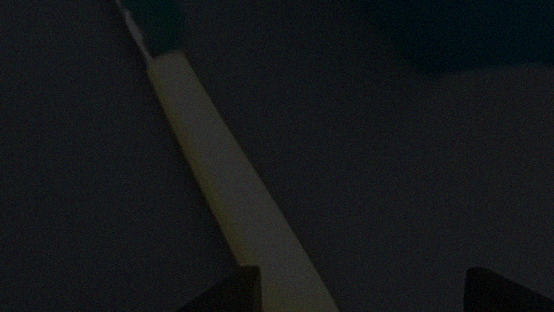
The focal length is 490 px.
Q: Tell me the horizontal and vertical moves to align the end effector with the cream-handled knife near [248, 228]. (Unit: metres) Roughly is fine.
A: Left: 0.03 m / up: 0.01 m
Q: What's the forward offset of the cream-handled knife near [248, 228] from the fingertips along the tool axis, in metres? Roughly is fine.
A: 0.02 m
